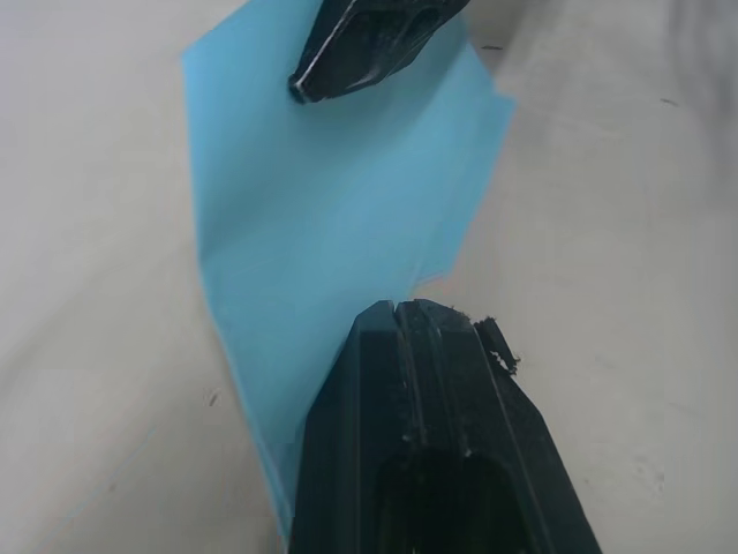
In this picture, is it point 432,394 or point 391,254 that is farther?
point 391,254

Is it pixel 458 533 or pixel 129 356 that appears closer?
pixel 458 533

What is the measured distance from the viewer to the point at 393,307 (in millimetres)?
80

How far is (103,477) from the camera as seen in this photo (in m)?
0.090

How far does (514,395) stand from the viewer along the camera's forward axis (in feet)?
0.212

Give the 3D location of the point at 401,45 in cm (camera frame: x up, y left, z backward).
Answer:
(4.8, -0.7, -9.4)

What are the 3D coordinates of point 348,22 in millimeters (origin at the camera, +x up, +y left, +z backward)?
(49, 4, -87)

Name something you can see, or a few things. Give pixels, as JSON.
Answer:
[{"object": "light blue creased paper sheet", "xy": [336, 219]}]

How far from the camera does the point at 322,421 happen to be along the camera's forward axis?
64 mm

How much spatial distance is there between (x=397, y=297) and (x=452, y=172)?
42mm

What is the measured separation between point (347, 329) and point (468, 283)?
0.132ft

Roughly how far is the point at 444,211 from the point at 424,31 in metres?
0.041

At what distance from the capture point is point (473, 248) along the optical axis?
4.67 inches

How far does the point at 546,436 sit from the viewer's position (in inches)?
2.41

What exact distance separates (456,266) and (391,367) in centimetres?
5.3

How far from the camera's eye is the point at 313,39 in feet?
0.297

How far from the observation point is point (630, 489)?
0.097 metres
